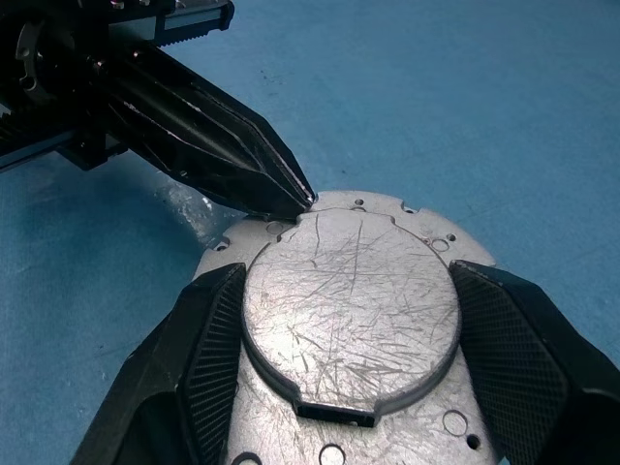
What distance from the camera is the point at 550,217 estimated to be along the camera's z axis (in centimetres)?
18.7

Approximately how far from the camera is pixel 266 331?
9.0cm

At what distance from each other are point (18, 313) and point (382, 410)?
5.31 inches

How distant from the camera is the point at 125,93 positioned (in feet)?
0.37

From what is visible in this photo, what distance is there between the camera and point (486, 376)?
0.08 metres

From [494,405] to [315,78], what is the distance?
8.67 inches

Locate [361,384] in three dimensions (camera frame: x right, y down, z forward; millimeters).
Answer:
(12, 33, 81)

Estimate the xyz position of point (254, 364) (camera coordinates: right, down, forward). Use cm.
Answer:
(-1.2, 3.1, 8.9)

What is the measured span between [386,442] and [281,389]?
0.02 meters

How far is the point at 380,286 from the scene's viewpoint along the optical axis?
0.10 metres

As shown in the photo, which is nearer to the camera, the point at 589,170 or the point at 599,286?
the point at 599,286

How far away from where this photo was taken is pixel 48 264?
0.15 meters

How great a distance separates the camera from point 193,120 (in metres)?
0.11

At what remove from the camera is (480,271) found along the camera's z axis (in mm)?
91

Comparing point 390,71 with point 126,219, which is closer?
point 126,219

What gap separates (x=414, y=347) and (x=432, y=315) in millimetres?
10

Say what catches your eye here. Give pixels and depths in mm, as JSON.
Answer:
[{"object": "lid", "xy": [351, 307], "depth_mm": 95}]

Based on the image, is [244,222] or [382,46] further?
[382,46]
